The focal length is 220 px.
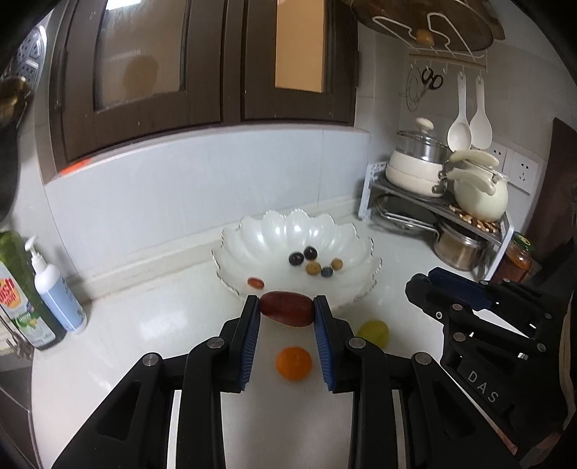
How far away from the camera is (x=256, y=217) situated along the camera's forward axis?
1.604ft

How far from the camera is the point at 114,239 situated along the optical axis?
32.1 cm

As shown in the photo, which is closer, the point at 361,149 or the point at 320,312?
the point at 320,312

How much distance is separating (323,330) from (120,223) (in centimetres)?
39.6

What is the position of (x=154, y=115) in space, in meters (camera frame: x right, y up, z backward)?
(-0.250, 0.245, -0.312)

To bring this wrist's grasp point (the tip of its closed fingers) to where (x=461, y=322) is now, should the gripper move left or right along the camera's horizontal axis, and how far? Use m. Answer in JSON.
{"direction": "right", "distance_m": 0.091}

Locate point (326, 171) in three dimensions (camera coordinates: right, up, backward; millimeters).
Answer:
(100, 186, -534)

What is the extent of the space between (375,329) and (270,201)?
13.45 inches

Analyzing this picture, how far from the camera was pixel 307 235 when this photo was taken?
48.1 cm

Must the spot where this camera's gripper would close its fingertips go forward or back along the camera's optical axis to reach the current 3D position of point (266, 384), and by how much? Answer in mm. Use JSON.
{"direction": "forward", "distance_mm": 113}

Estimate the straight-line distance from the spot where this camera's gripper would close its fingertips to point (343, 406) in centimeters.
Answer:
19.8

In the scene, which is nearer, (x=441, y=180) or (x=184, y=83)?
(x=184, y=83)

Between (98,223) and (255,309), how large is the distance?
0.374 metres

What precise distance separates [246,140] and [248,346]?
0.389 meters

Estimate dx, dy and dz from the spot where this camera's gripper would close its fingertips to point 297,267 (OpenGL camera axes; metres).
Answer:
(0.021, -0.009, -0.297)

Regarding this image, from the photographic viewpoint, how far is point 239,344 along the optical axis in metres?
0.078

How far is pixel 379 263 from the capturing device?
0.344 m

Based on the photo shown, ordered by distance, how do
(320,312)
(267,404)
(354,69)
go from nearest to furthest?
(320,312) < (267,404) < (354,69)

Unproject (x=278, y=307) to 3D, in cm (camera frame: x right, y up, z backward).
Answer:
(-0.4, -3.3, -11.4)

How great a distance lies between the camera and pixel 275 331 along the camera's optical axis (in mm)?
314

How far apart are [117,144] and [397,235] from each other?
70.1 centimetres

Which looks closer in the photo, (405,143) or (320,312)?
(320,312)

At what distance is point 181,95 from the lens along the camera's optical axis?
0.321 metres

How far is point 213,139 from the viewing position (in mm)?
348

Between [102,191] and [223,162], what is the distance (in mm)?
231

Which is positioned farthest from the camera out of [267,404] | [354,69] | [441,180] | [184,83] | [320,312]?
[354,69]

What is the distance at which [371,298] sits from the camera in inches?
14.61
